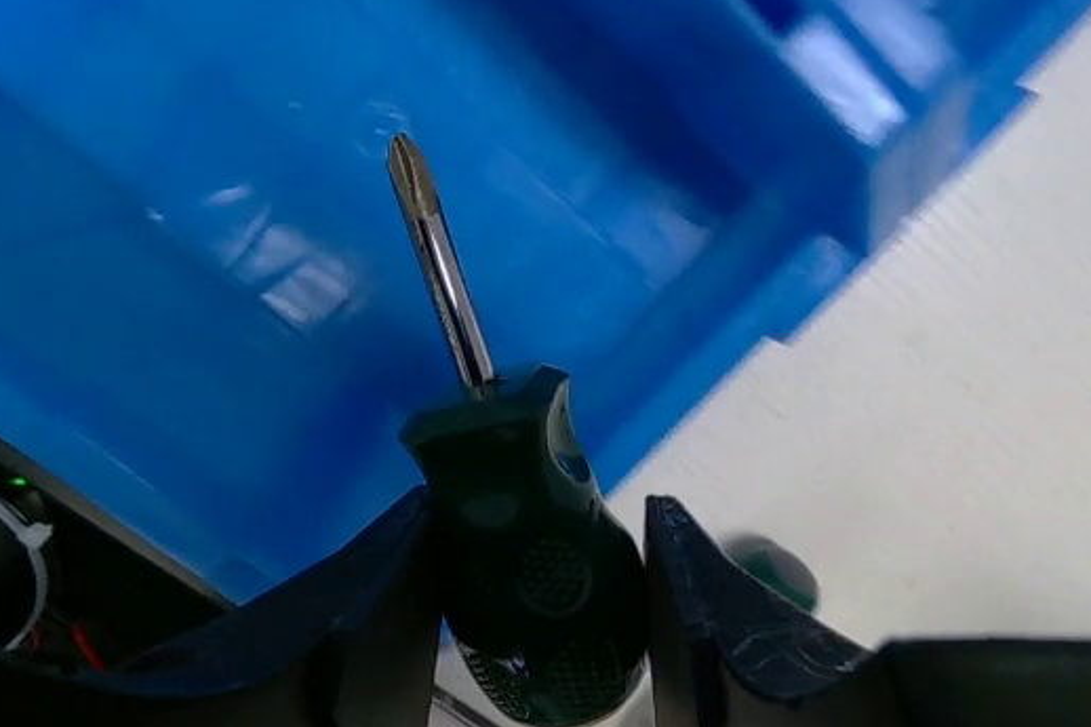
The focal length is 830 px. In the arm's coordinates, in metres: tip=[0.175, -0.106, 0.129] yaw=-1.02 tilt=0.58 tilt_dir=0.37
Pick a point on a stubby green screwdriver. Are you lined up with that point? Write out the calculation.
Stubby green screwdriver: pixel (542, 572)
Where the gripper would land: (546, 509)
Offset right in the picture ~ -0.002 m
Offset up in the picture ~ 0.000 m
Picture right, in the arm's axes = (cos(yaw), sin(yaw)) = (cos(-1.02), sin(-1.02)) = (0.523, -0.852)
Picture up, in the arm's axes = (-sin(yaw), cos(yaw)) = (0.852, 0.523)
Move = offset right * picture right + offset up * picture up = -0.002 * (0.523, -0.852) + 0.000 * (0.852, 0.523) = (-0.001, 0.002) m
New position = tip + move = (0.175, -0.106) + (-0.001, 0.002) = (0.174, -0.104) m
Length of the move = sqrt((-0.001)**2 + 0.002**2) = 0.002 m
Lined up (within 0.02 m)? 0.002 < 0.02, so yes
